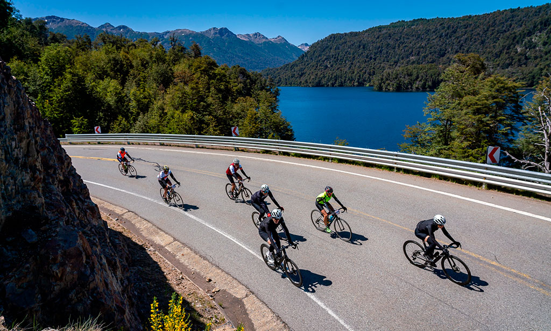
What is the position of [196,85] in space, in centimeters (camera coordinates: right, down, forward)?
(-1199, -1207, 4494)

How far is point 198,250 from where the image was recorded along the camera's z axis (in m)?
9.64

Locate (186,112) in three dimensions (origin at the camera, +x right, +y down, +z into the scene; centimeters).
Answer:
(-1209, -724, 4062)

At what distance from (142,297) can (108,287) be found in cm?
186

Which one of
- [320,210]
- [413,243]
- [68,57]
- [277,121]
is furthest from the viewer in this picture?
[68,57]

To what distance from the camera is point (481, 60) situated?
38.9 meters

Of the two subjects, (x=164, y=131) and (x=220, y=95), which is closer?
(x=164, y=131)

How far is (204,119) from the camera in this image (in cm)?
4219

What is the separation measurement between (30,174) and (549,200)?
1487 centimetres

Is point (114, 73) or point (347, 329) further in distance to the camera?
point (114, 73)

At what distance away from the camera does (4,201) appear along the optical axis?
4.96 metres

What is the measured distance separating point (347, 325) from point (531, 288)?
4202mm

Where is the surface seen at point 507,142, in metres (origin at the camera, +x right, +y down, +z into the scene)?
(20.90, -2.06, 26.78)

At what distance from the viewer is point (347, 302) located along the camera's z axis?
679 centimetres

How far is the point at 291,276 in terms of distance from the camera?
778 centimetres

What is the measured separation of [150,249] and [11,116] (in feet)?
18.5

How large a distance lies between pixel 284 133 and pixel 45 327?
105 ft

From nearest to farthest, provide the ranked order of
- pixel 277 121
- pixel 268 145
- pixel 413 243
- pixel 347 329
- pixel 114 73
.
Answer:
pixel 347 329
pixel 413 243
pixel 268 145
pixel 277 121
pixel 114 73

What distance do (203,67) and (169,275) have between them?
57651 mm

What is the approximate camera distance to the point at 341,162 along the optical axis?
17078mm

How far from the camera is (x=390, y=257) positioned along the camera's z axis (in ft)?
26.8

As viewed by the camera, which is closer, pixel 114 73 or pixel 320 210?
pixel 320 210

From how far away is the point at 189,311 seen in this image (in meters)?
6.92
